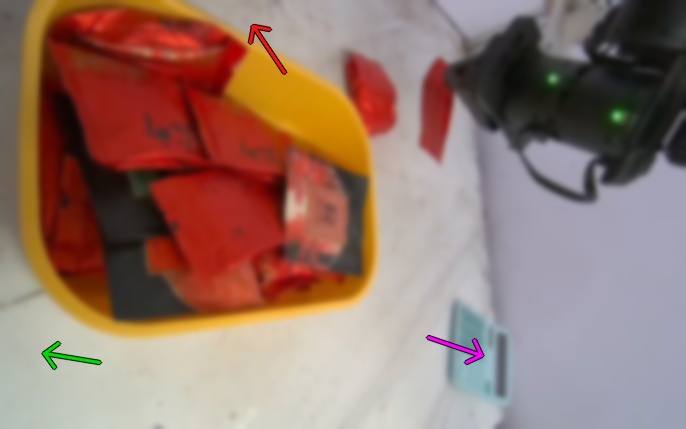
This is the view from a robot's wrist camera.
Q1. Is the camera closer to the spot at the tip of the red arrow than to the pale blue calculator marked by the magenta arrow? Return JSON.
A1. {"result": true}

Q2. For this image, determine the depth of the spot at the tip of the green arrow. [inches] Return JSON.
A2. {"result_in": 6.8}

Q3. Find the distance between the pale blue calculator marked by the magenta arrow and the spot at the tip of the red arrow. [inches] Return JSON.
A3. {"result_in": 21.3}

